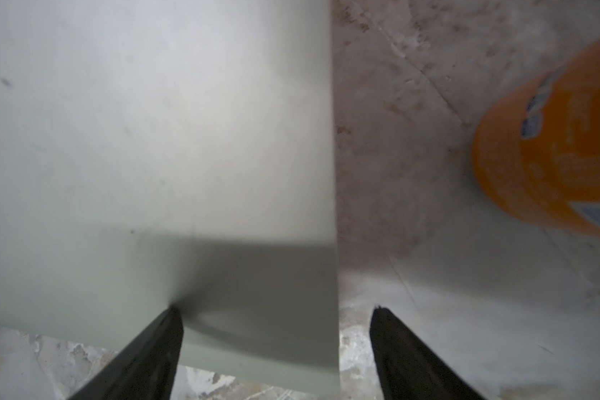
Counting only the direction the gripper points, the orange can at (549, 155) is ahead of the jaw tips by 1.2 cm.
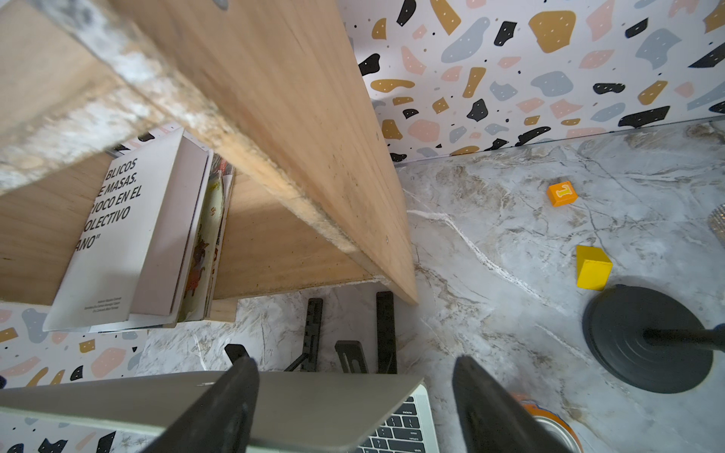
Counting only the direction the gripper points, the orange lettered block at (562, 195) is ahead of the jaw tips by 30.9 cm.
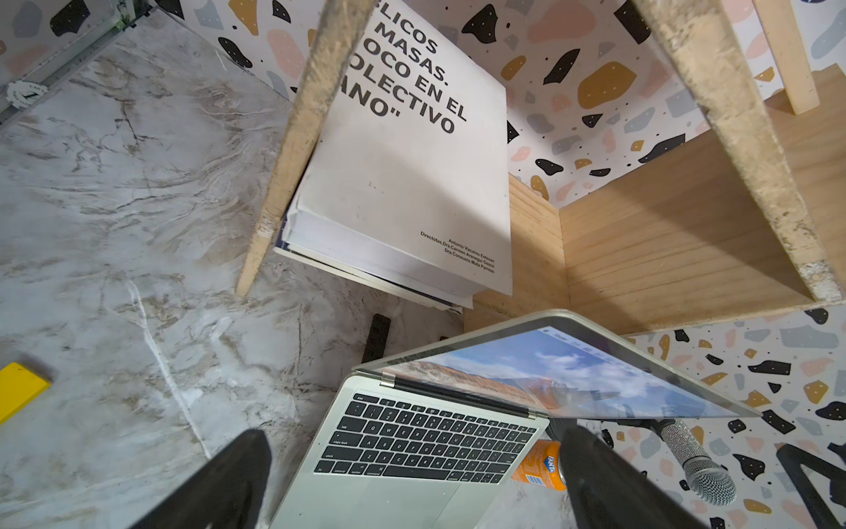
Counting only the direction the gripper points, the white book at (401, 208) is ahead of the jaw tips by 11.8 cm.
